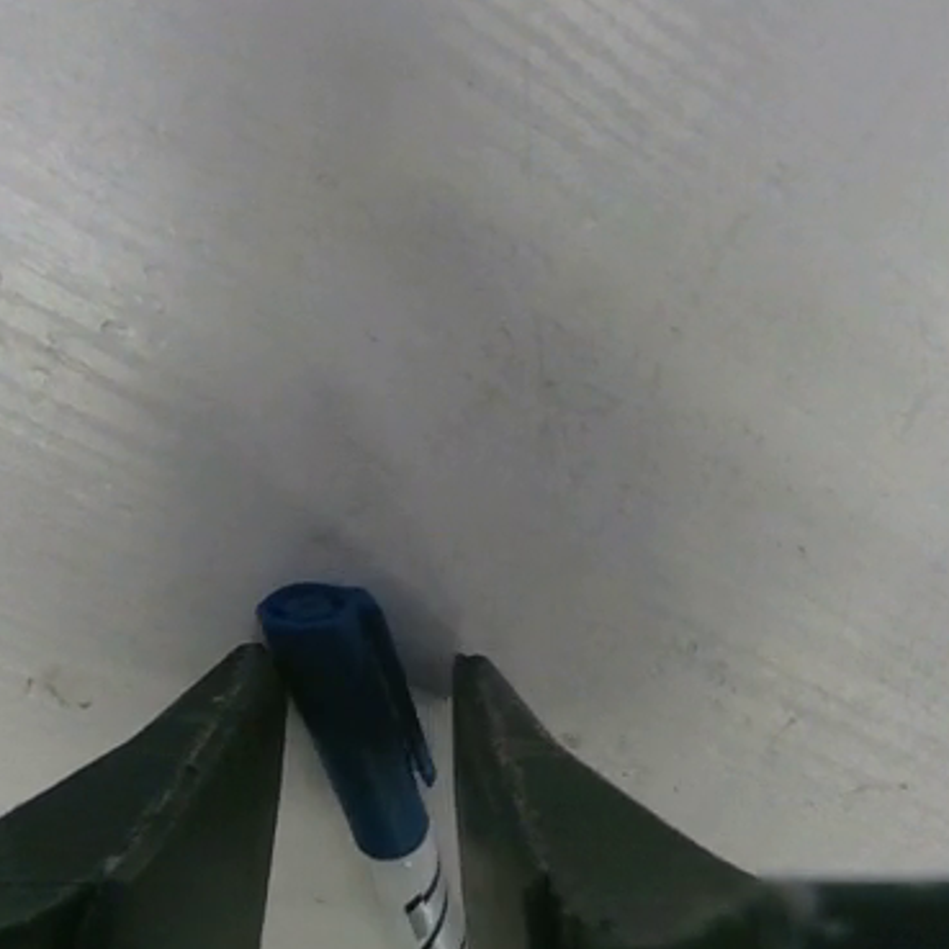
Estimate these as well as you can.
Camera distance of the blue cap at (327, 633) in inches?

approx. 5 inches

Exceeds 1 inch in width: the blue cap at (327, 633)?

no

